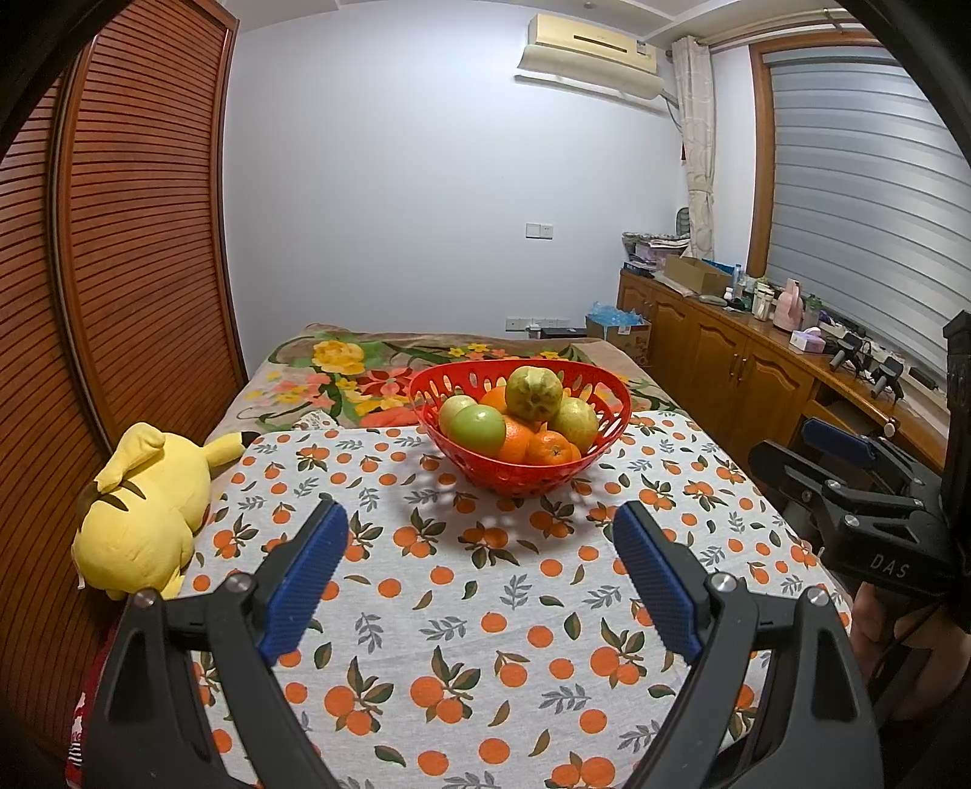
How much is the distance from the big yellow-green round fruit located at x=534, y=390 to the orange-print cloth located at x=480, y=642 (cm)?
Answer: 24.2 centimeters
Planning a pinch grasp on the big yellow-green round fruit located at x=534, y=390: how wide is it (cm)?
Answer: 5.9 centimeters
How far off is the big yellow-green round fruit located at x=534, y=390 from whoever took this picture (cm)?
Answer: 37.3 centimeters
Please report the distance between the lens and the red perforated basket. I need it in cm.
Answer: 34.2 centimeters
